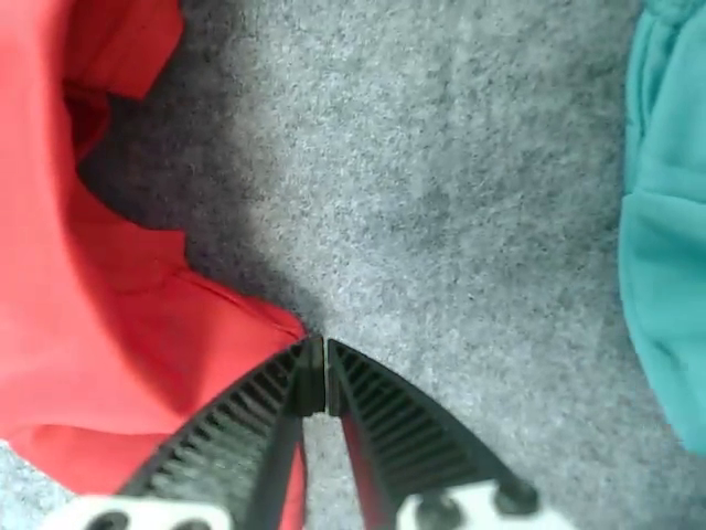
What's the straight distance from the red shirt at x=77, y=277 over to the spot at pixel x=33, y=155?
28 mm.
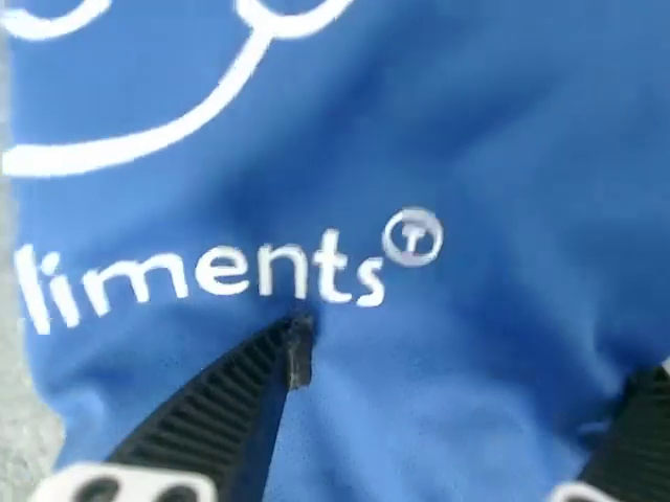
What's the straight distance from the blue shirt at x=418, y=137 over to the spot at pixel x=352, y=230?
26 mm.
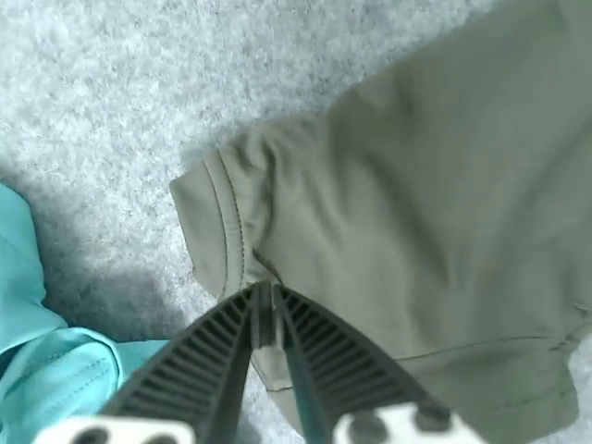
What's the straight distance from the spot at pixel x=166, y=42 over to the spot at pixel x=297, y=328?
150 mm.
